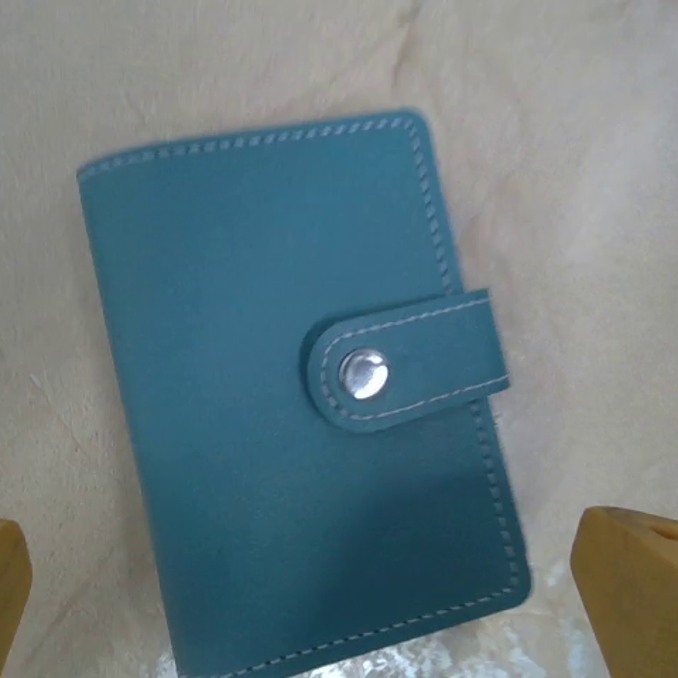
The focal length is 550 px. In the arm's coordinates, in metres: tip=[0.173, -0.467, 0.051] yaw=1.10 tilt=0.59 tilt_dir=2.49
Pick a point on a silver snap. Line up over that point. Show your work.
Silver snap: at (363, 373)
Going straight down, the gripper lands at: (286, 521)
Error right in the image ≈ 0.015 m
Error up in the image ≈ 0.028 m
Image right, in the arm's axes = (cos(yaw), sin(yaw)) = (cos(1.10), sin(1.10)) = (0.454, 0.891)
Image up, in the arm's axes = (-sin(yaw), cos(yaw)) = (-0.891, 0.454)
Move = error right · image right + error up · image up = 0.015 · (0.454, 0.891) + 0.028 · (-0.891, 0.454) = (-0.018, 0.026) m
Target = tip + move = (0.173, -0.467) + (-0.018, 0.026) = (0.155, -0.441) m
Distance to move = √((-0.018)² + 0.026²) = 0.032 m
Lined up already (within 0.02 m)? 0.032 ≥ 0.02, so no
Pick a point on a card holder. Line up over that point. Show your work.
Card holder: at (295, 396)
Going straight down, the gripper lands at: (286, 521)
Error right in the image ≈ 0.002 m
Error up in the image ≈ 0.023 m
Image right, in the arm's axes = (cos(yaw), sin(yaw)) = (cos(1.10), sin(1.10)) = (0.454, 0.891)
Image up, in the arm's axes = (-sin(yaw), cos(yaw)) = (-0.891, 0.454)
Move = error right · image right + error up · image up = 0.002 · (0.454, 0.891) + 0.023 · (-0.891, 0.454) = (-0.020, 0.012) m
Target = tip + move = (0.173, -0.467) + (-0.020, 0.012) = (0.153, -0.455) m
Distance to move = √((-0.020)² + 0.012²) = 0.023 m
Lined up already (within 0.02 m)? 0.023 ≥ 0.02, so no
